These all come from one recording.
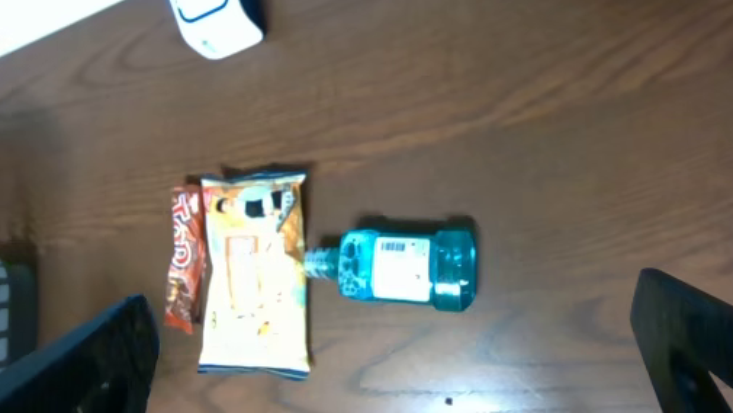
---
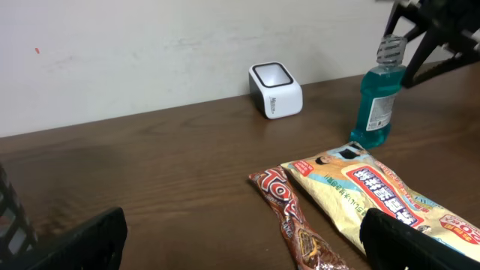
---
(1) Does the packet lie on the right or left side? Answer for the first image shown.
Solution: Left.
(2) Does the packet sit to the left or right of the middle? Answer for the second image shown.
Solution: Right.
